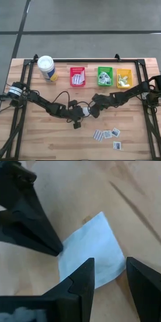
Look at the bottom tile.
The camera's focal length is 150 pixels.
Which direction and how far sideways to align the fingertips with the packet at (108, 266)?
5 millimeters to the left, approximately.
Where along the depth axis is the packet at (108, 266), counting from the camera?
It's about 113 millimeters away.
